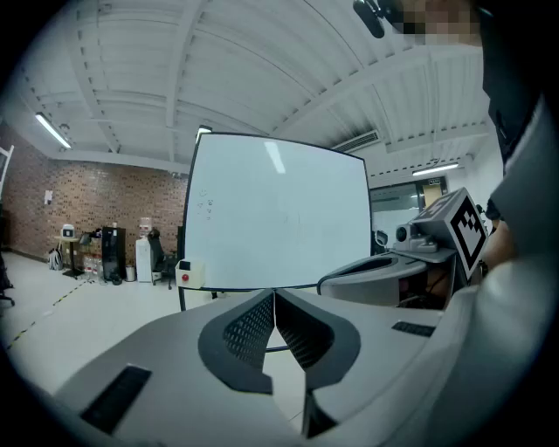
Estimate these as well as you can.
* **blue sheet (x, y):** no blue sheet visible
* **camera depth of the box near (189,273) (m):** 0.50
